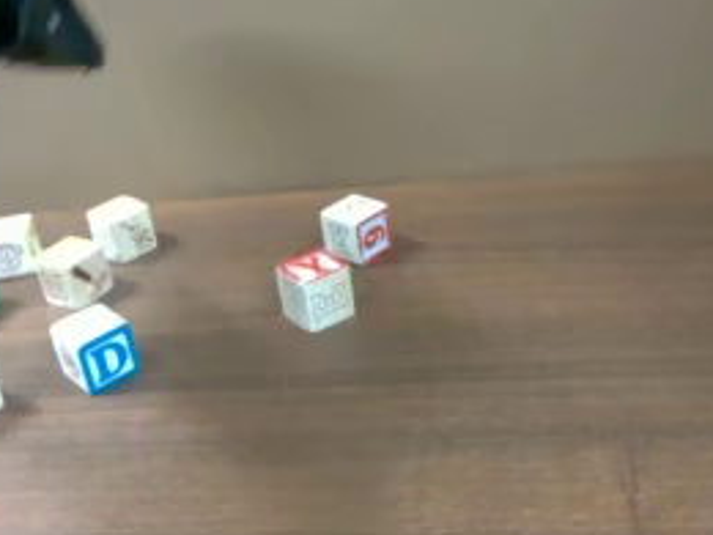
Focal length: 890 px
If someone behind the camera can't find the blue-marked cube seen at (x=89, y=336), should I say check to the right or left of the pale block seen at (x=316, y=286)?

Left

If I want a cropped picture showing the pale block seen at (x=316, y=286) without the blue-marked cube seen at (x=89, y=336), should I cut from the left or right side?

Left

